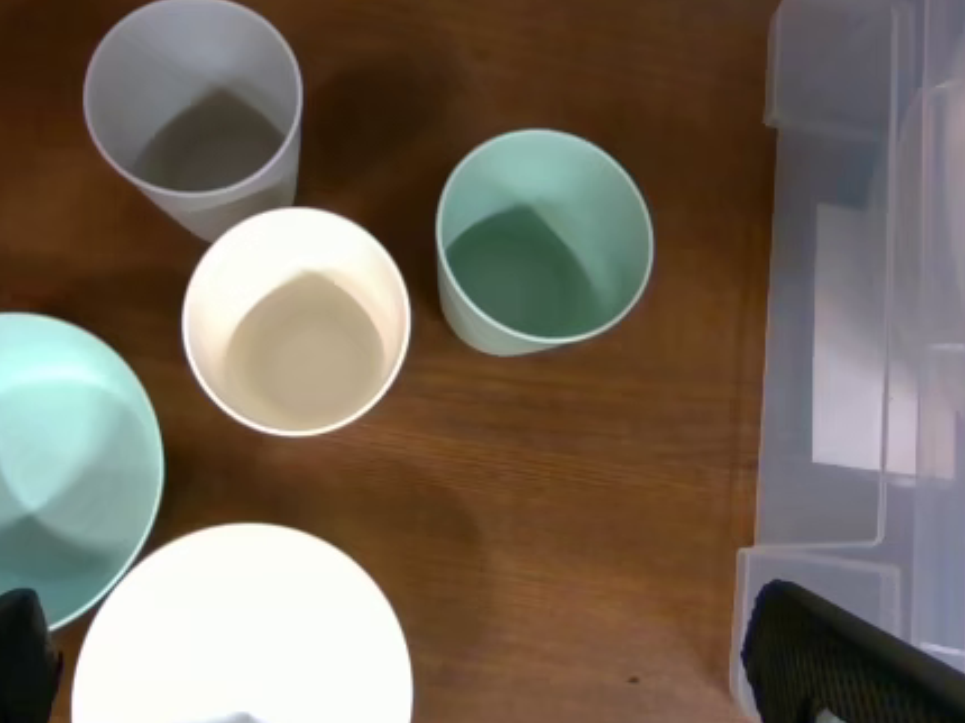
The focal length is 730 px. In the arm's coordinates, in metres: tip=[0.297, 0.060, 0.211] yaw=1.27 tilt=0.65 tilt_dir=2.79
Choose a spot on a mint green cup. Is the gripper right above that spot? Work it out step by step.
Mint green cup: at (544, 216)
Going straight down, the gripper lands at: (383, 547)
Offset right in the picture ≈ 0.066 m
Offset up in the picture ≈ 0.140 m
Picture right, in the arm's axes = (cos(yaw), sin(yaw)) = (cos(1.27), sin(1.27)) = (0.296, 0.955)
Picture up, in the arm's axes = (-sin(yaw), cos(yaw)) = (-0.955, 0.296)
Move = offset right × picture right + offset up × picture up = 0.066 × (0.296, 0.955) + 0.140 × (-0.955, 0.296) = (-0.114, 0.104) m
Goal = tip + move = (0.297, 0.060) + (-0.114, 0.104) = (0.183, 0.164) m
Distance to move = √((-0.114)² + 0.104²) = 0.154 m
Lined up (within 0.02 m)? 0.154 ≥ 0.02, so no
